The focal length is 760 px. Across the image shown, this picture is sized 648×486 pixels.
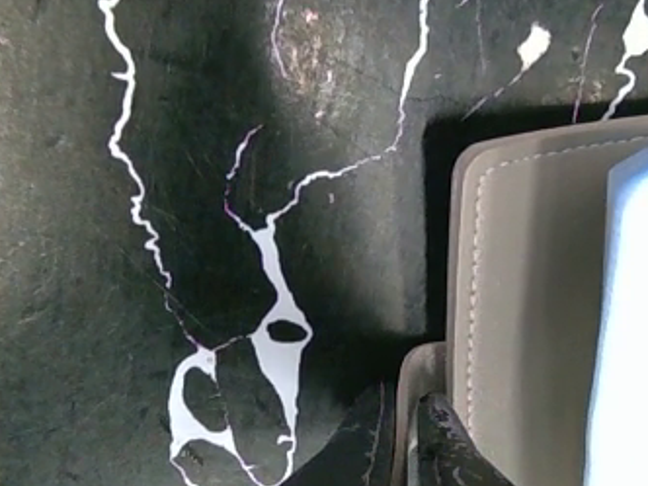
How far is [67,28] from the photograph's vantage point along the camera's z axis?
115mm

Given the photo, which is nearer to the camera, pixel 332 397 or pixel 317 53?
pixel 317 53

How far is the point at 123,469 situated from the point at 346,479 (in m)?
0.06

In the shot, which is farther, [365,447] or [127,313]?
[127,313]

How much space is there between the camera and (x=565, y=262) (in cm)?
14.1

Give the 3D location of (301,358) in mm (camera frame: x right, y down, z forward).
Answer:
(-4, 22, 142)

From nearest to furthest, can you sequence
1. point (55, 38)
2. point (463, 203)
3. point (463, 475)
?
point (463, 475) → point (55, 38) → point (463, 203)

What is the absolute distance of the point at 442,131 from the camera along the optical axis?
0.431 feet

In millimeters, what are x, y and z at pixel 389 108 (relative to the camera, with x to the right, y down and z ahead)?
(11, -22, 128)

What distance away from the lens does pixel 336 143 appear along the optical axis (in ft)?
0.42

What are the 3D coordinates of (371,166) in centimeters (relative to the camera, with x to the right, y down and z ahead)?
(0.8, -1.3, 13.1)

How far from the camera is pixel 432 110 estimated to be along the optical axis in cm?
12.9

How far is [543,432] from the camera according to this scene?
0.490ft

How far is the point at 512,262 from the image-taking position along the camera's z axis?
0.14 m

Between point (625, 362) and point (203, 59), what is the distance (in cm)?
8.7

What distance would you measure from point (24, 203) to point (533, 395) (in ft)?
0.32

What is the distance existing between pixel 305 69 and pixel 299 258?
0.03m

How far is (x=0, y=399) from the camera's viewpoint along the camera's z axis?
5.24 inches

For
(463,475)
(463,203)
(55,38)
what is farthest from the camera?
(463,203)

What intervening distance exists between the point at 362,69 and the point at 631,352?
67 mm

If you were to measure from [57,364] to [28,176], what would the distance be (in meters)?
0.03

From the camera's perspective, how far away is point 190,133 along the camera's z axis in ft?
0.41

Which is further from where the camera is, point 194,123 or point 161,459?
point 161,459
